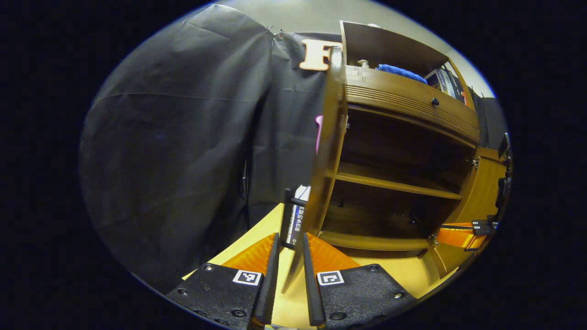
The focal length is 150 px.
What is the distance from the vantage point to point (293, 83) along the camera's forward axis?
0.669 metres

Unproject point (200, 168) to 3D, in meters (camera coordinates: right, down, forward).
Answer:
(-0.363, 0.000, 0.486)

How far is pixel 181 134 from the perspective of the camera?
38.2cm

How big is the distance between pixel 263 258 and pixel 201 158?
1.743 feet

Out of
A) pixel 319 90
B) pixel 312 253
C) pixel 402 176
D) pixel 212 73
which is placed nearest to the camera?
pixel 312 253

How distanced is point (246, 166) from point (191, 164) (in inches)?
12.02

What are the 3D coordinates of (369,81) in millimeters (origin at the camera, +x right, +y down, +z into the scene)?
(195, -256, 278)

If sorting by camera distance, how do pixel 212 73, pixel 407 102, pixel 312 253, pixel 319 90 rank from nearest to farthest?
1. pixel 312 253
2. pixel 407 102
3. pixel 212 73
4. pixel 319 90

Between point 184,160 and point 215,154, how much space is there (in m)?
0.140

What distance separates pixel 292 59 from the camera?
2.033 feet

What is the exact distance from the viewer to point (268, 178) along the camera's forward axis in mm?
781

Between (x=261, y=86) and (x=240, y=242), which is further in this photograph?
(x=261, y=86)

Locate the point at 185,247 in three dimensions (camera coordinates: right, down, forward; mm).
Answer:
(-493, 412, 435)

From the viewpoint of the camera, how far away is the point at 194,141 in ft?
1.437

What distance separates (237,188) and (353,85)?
27.39 inches

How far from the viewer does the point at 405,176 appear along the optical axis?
19.16 inches

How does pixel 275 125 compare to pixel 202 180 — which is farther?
pixel 275 125

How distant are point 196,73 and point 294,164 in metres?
0.674

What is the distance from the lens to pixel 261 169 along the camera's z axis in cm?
75.0

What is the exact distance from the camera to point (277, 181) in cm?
79.9

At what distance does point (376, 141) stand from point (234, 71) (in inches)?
29.09

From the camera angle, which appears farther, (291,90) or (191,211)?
(291,90)

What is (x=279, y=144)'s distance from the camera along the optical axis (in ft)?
2.480
